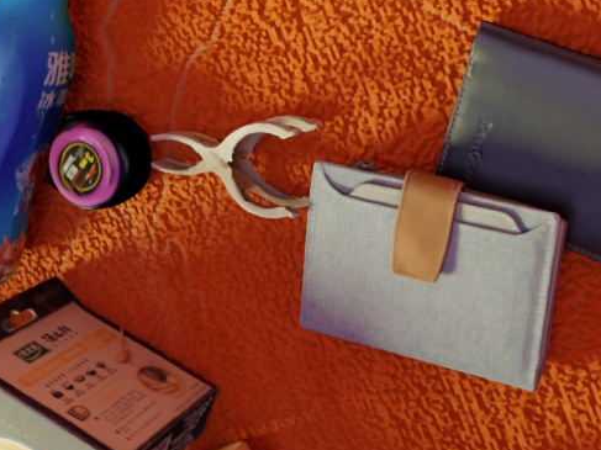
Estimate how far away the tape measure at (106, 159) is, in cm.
65.2
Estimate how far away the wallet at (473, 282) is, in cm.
57.8
